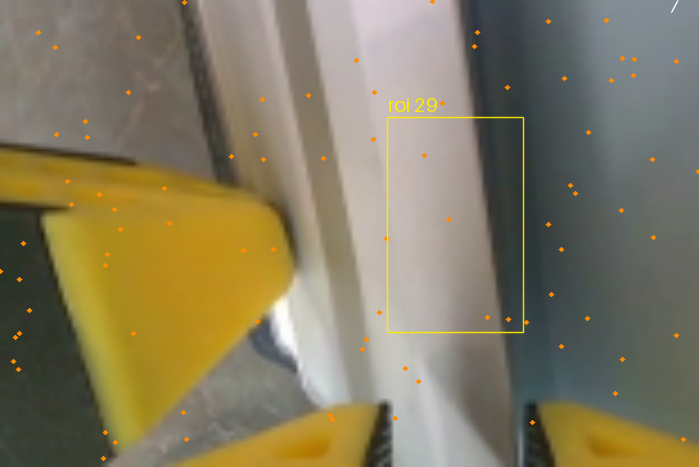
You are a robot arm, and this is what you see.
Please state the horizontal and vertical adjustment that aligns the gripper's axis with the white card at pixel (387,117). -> Left by 10 millimeters and up by 25 millimeters.
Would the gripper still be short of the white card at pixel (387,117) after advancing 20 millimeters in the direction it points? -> Yes.
